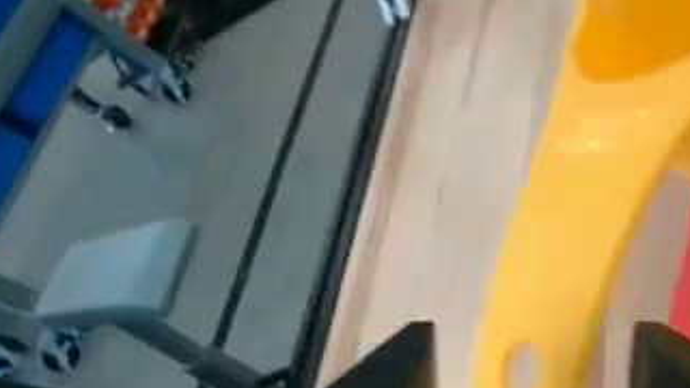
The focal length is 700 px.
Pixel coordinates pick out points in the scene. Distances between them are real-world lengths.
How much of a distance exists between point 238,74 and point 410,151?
26.7cm

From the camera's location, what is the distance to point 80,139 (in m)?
3.134

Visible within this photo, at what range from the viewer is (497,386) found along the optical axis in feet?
0.393

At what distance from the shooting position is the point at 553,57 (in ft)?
1.019

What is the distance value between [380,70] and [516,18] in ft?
0.318

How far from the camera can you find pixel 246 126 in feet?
1.705

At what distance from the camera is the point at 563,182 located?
0.122m

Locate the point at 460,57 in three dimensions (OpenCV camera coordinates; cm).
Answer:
(6.2, -7.2, 36.7)

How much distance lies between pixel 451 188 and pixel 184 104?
8.024 ft

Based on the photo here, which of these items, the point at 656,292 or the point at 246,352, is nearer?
the point at 656,292

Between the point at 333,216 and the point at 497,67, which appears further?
the point at 333,216

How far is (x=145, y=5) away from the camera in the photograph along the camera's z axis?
10.110ft

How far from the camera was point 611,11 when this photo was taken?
160 millimetres

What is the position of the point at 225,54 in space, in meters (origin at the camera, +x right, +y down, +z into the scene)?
(-0.097, -0.117, 0.630)

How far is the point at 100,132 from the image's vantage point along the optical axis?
308.3 centimetres

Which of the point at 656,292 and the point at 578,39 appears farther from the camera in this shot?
the point at 656,292

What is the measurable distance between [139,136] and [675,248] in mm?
2707

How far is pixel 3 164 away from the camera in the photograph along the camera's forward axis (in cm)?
256.1

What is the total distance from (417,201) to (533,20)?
106 millimetres

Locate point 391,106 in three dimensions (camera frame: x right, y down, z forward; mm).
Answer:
(27, -48, 392)

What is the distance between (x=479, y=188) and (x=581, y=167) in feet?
0.603

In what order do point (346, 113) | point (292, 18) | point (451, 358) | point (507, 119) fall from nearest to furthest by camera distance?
point (451, 358), point (507, 119), point (346, 113), point (292, 18)

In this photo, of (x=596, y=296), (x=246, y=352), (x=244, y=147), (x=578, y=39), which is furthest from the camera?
(x=244, y=147)
